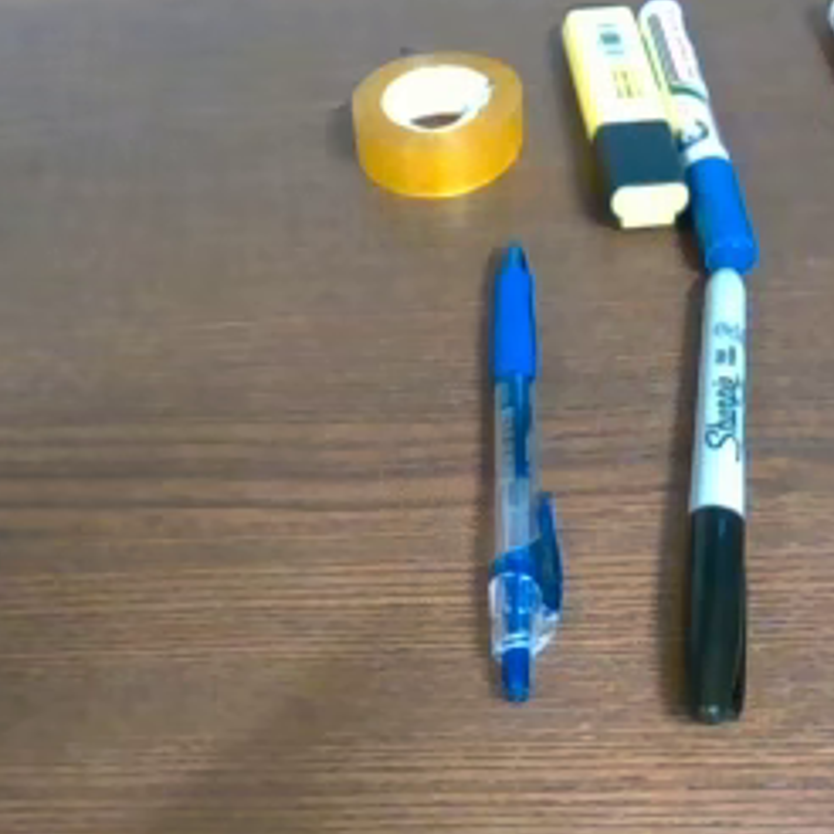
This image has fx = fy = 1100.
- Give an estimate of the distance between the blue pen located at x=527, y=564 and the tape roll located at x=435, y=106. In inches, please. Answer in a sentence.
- The distance of the blue pen located at x=527, y=564 from the tape roll located at x=435, y=106 is about 6.8 inches.
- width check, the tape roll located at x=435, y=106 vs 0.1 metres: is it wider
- no
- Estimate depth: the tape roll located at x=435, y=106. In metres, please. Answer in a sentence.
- Along the camera's viewing axis, the tape roll located at x=435, y=106 is 0.355 metres out.
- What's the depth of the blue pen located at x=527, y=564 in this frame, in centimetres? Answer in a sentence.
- The blue pen located at x=527, y=564 has a depth from the camera of 24.6 centimetres.
